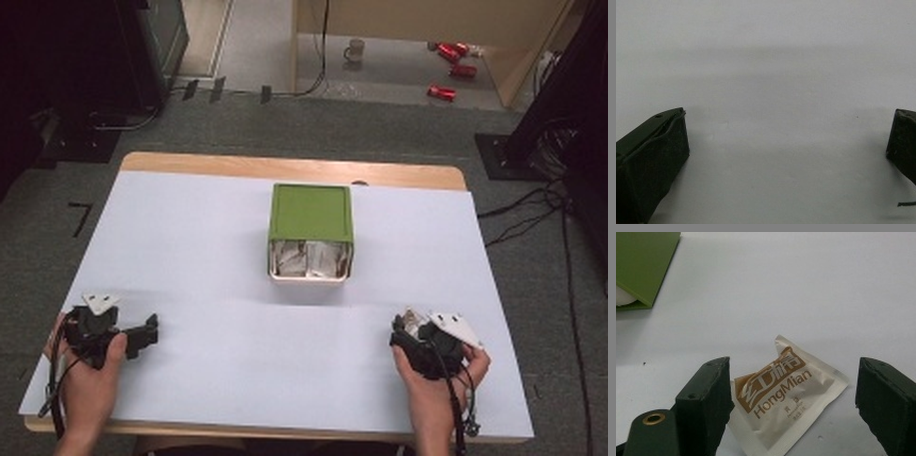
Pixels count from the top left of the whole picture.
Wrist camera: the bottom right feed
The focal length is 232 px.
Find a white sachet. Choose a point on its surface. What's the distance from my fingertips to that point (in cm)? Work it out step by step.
Where the fingertips would meet: pixel (793, 372), depth ≈ 11.2 cm
White sachet: pixel (784, 402), depth ≈ 12.5 cm
Forward = object depth − fingertip depth = 12.5 − 11.2 = 1.3 cm
Right of the fingertips ≈ -0.4 cm
Down from the fingertips ≈ 1.7 cm
Distance = √(forward² + right² + down²) = √(1.3² + (-0.4)² + 1.7²) = 2.2 cm
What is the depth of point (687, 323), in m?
0.178
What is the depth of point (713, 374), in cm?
8.2
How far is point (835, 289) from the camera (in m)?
0.184
